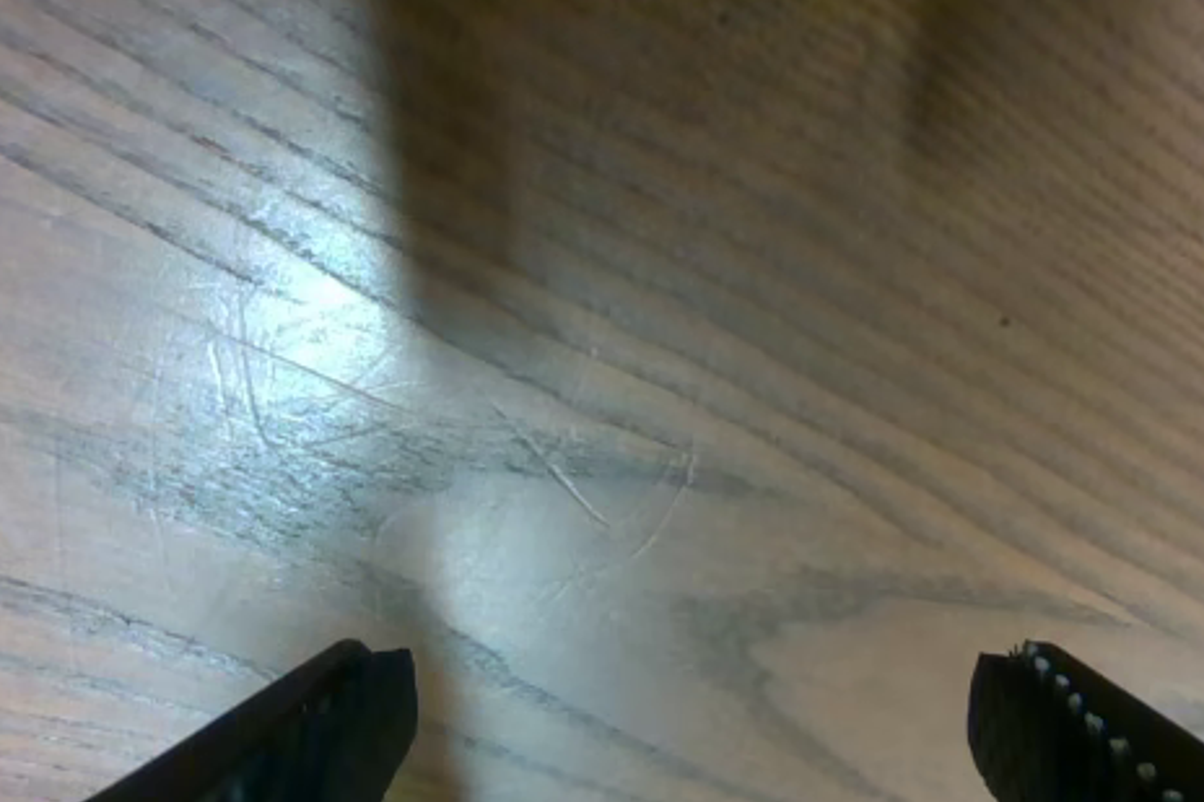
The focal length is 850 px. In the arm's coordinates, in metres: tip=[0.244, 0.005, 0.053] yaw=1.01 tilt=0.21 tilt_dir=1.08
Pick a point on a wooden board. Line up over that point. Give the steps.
Wooden board: pixel (688, 317)
Spot straight below the gripper: (619, 427)
Gap right in the picture ≈ 0.012 m
Gap up in the picture ≈ 0.020 m
Picture right, in the arm's axes = (cos(yaw), sin(yaw)) = (cos(1.01), sin(1.01)) = (0.532, 0.847)
Picture up, in the arm's axes = (-sin(yaw), cos(yaw)) = (-0.847, 0.532)
Move = gap right * picture right + gap up * picture up = 0.012 * (0.532, 0.847) + 0.020 * (-0.847, 0.532) = (-0.011, 0.021) m
New position = tip + move = (0.244, 0.005) + (-0.011, 0.021) = (0.233, 0.026) m
Distance to move = sqrt((-0.011)^2 + 0.021^2) = 0.024 m
Already lined up (within 0.02 m)? 0.024 >= 0.02, so no
